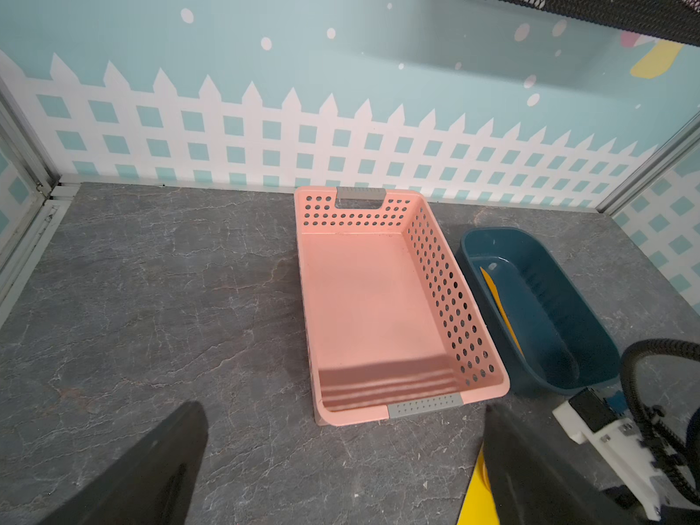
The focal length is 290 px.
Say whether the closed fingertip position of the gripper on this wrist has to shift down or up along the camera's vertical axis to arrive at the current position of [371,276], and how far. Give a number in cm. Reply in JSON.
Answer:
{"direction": "up", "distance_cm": 2.8}

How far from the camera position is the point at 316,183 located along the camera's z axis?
1.899 feet

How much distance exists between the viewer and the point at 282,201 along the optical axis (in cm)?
51.6

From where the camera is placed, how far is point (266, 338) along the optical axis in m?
0.37

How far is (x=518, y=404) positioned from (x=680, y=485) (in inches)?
6.29

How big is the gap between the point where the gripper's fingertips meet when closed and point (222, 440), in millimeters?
275

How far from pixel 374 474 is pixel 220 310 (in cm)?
25.5

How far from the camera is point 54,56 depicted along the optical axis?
1.178 feet

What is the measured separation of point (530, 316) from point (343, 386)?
1.086 ft

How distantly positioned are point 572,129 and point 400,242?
41.8 cm

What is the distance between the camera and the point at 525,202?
2.391ft

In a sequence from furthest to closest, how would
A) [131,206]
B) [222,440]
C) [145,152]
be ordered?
[145,152] → [131,206] → [222,440]

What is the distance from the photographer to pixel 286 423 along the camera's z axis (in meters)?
0.33

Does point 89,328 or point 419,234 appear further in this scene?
point 419,234

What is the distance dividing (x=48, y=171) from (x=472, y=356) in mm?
683

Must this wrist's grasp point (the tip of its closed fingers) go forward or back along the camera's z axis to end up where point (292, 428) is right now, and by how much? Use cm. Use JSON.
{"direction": "forward", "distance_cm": 22.9}

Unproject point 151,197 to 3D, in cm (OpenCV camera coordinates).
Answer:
(-31.8, -9.7, 45.8)

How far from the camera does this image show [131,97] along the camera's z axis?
1.343 ft

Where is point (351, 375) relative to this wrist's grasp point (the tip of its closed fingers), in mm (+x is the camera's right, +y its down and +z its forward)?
(4, 82, 272)

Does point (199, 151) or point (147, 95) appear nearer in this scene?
point (147, 95)

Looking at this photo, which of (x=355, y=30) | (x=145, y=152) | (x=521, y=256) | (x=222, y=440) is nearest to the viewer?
(x=222, y=440)

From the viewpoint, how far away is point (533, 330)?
471 mm

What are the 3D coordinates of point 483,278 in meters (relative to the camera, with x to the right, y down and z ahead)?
(0.230, 0.025, 0.512)

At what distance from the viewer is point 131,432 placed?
291 mm

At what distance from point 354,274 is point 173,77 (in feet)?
1.21

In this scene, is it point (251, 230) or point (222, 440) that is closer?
point (222, 440)

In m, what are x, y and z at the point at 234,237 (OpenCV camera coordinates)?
(-0.180, -0.037, 0.451)
